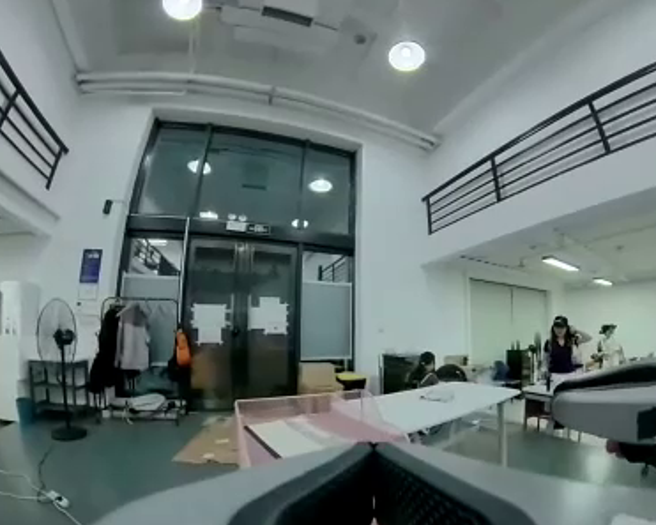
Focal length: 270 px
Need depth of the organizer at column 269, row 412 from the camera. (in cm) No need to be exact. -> approximately 53 cm
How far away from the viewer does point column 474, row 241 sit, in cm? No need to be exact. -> approximately 337 cm
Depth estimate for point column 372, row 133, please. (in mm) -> approximately 4729 mm
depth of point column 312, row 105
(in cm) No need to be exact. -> approximately 417 cm
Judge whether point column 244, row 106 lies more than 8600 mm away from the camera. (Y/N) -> N
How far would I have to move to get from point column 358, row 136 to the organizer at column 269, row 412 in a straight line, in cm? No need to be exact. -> approximately 488 cm
